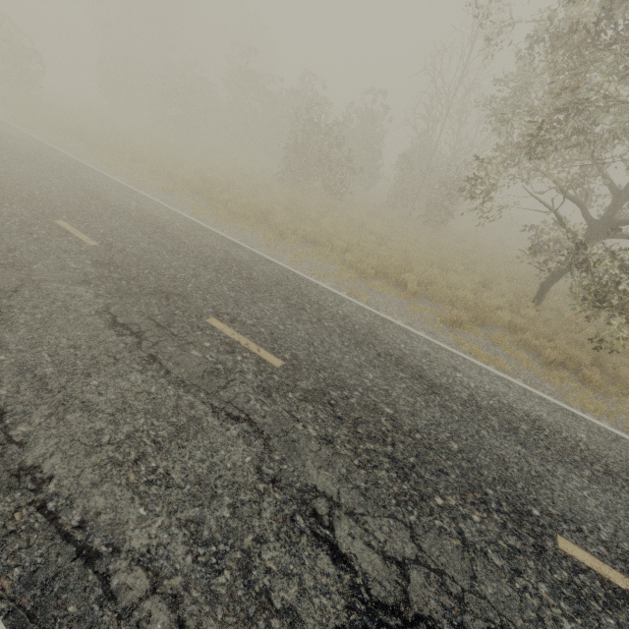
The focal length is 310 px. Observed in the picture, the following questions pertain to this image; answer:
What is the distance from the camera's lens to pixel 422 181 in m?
19.2

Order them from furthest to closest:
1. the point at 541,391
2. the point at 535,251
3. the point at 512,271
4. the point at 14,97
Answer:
the point at 14,97 → the point at 512,271 → the point at 535,251 → the point at 541,391

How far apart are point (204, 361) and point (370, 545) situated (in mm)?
3137

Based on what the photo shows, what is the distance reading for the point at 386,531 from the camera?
329cm

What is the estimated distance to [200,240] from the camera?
870cm

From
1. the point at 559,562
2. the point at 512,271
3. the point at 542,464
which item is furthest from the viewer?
the point at 512,271

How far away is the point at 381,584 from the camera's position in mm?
2893

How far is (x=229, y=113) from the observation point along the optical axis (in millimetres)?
28328

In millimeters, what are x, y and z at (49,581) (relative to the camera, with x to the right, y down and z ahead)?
(-2033, 2048, 2414)

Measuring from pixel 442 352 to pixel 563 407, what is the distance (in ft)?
8.28

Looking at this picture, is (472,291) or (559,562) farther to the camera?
(472,291)

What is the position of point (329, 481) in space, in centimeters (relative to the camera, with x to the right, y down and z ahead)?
(17, 191, 360)

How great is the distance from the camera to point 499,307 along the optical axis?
1115 cm

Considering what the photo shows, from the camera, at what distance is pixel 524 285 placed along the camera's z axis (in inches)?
549

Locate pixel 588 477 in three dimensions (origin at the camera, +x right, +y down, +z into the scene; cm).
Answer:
(413, 245, 475)

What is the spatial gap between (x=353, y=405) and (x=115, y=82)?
111ft

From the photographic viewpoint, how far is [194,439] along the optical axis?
3621mm

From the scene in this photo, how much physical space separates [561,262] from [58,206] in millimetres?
13588

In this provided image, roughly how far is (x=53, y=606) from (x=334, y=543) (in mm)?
2253

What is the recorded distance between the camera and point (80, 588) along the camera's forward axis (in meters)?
2.42

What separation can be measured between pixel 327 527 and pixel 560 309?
1299cm

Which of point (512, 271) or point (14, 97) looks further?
point (14, 97)

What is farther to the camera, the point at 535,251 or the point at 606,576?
the point at 535,251
